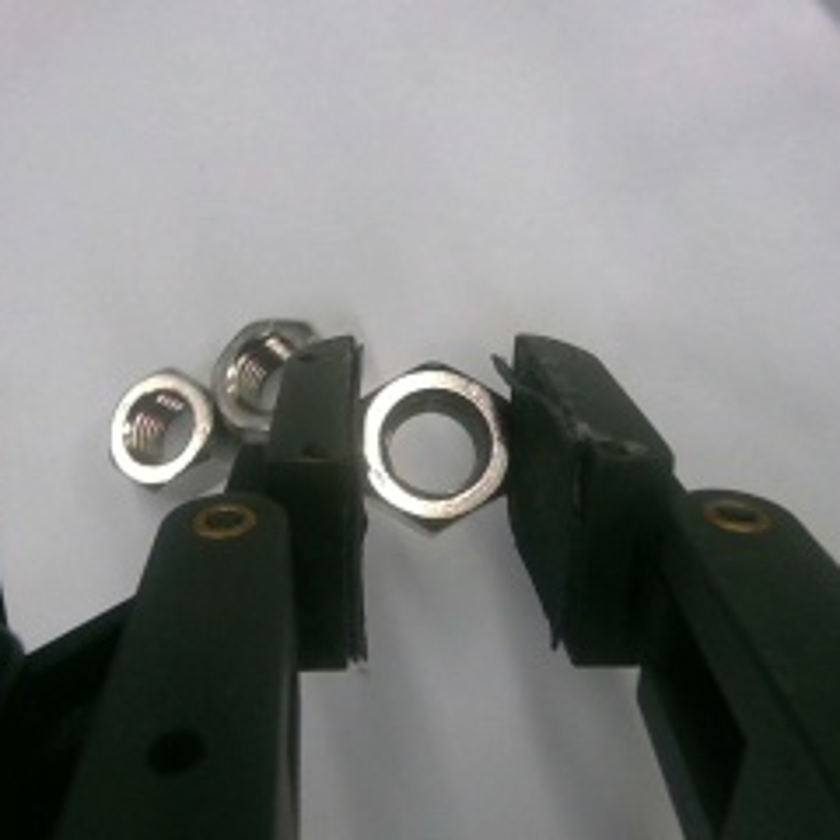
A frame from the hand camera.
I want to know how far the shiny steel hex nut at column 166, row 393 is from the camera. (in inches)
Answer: Roughly 5.4 inches.
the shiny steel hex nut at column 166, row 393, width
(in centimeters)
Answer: About 2.1 centimeters, judging by the image.
